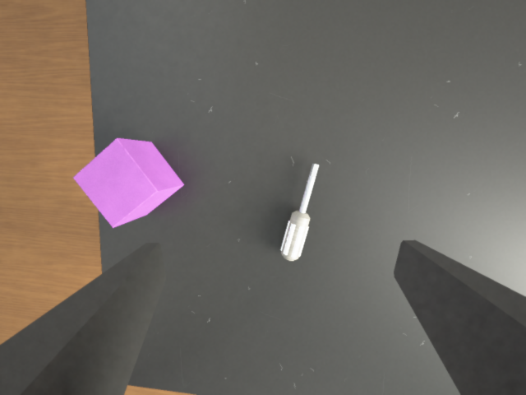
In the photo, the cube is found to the left of the gripper.
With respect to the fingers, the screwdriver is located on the right.
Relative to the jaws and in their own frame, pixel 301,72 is 0.026 m right, 0.075 m up and 0.137 m forward.
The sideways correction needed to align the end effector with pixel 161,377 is 0.108 m left.
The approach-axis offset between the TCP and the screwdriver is 0.092 m.
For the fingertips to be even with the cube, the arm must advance 0.088 m.
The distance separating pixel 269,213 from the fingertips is 0.117 m.
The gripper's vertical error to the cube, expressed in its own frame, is 0.004 m up.
